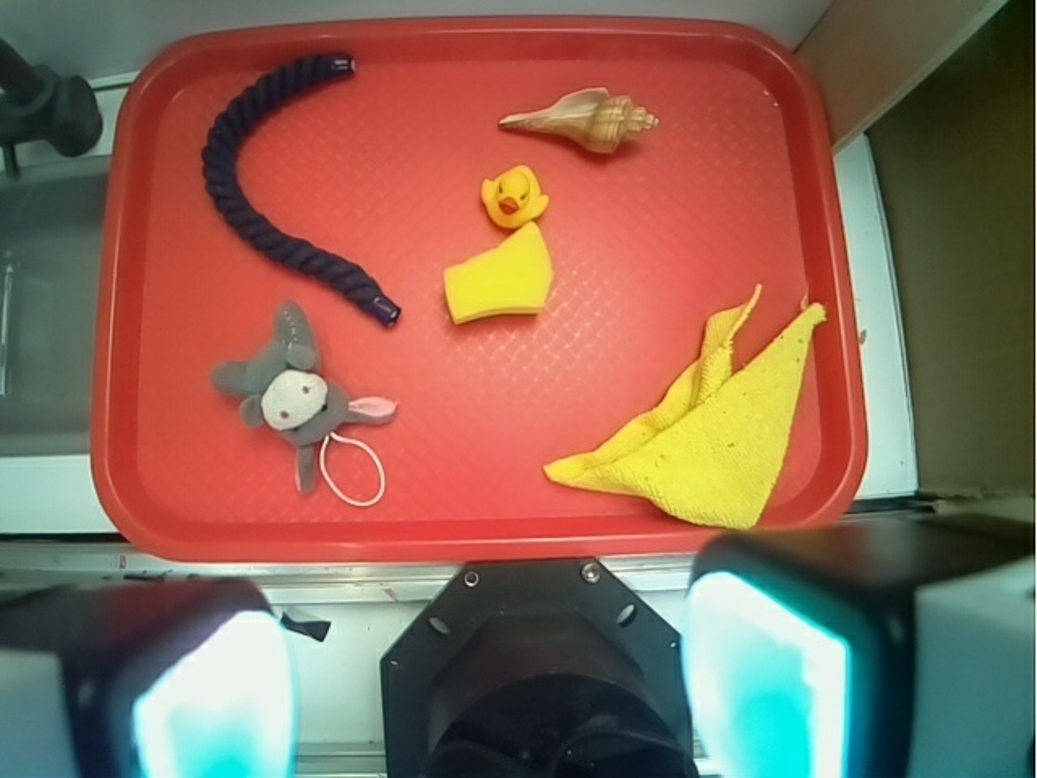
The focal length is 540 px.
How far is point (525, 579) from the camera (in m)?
0.26
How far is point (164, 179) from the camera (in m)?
0.29
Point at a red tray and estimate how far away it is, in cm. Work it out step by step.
Position in the image: (486, 470)
Endpoints: (100, 298), (847, 281)
Size in the image = √((847 - 100)² + (298 - 281)²) = 747 px
Physical size ≈ 40.4 cm
Distance from the camera = focal length × physical size / size in the image = 540 × 40.4 / 747 = 29.2 cm
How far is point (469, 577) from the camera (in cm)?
26.2
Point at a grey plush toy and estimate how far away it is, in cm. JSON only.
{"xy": [289, 393], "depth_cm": 24.8}
